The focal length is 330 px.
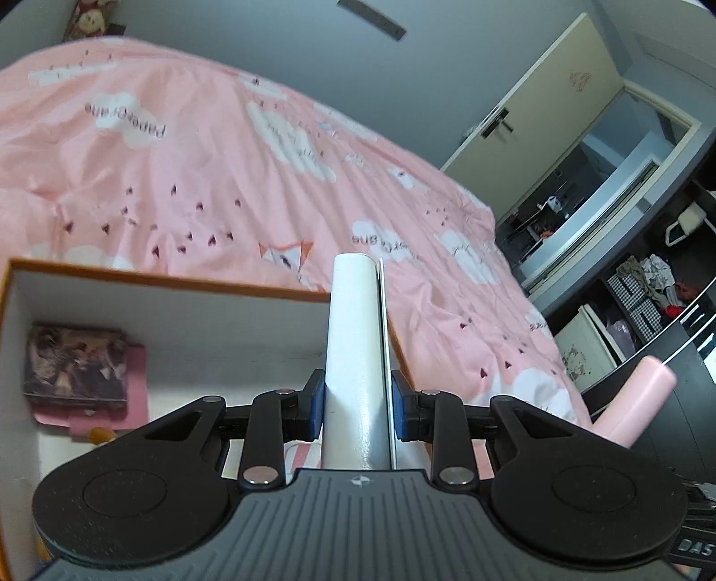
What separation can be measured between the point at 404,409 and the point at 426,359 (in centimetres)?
30.8

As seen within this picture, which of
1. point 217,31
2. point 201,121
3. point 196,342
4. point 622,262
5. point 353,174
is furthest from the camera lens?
point 622,262

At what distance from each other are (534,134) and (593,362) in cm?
154.3

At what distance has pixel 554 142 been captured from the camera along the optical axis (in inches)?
76.04

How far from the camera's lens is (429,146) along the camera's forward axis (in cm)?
200.2

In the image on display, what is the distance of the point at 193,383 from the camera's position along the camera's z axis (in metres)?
0.27

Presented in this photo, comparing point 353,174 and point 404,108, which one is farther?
point 404,108

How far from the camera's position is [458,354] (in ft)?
1.48

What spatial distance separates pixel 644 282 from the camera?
1.48 metres

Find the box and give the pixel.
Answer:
(178, 286)

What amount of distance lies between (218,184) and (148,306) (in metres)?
0.28

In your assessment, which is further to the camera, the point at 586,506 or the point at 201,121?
the point at 201,121

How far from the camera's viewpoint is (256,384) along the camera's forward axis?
0.30 meters

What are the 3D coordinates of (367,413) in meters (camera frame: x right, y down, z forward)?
(0.003, 0.043, 0.120)

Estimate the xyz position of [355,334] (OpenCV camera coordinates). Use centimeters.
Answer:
(-0.1, 1.6, 14.8)

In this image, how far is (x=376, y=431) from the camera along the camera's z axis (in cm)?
11.6

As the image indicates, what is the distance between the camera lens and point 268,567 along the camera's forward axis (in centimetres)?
3.8

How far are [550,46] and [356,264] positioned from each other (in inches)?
93.75
